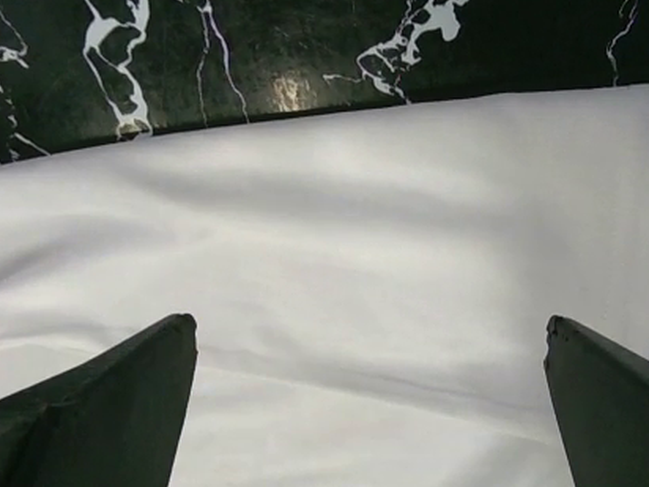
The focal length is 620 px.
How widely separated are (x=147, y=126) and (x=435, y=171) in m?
0.111

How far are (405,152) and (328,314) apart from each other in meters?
0.080

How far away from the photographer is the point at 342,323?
25.7 cm

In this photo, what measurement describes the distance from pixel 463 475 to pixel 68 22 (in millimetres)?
248

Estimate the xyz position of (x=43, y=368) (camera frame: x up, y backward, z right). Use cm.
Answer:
(-6.4, -32.6, -14.4)

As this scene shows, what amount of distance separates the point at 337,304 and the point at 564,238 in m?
0.094

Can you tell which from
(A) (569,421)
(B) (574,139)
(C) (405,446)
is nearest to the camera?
(A) (569,421)

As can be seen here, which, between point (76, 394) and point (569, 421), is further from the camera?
point (569, 421)

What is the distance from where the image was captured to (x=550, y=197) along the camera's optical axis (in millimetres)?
204

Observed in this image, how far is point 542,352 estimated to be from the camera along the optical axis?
9.21 inches

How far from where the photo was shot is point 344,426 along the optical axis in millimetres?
287

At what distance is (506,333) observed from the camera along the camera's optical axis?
23.5 cm

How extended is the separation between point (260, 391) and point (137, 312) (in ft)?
0.221

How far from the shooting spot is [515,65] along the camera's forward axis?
0.614ft

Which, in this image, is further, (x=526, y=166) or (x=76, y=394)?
(x=526, y=166)

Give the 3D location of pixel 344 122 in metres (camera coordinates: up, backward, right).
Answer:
(0.042, -0.213, 0.007)

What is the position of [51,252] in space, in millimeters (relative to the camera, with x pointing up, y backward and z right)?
(-4, -288, -123)

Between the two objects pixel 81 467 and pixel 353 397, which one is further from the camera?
pixel 353 397

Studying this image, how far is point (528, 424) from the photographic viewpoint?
254 millimetres

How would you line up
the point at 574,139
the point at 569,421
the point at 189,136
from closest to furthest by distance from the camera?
the point at 569,421
the point at 574,139
the point at 189,136

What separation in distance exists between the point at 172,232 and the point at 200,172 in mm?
34

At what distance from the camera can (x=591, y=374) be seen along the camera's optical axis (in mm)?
115

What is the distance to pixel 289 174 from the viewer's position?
0.754 feet
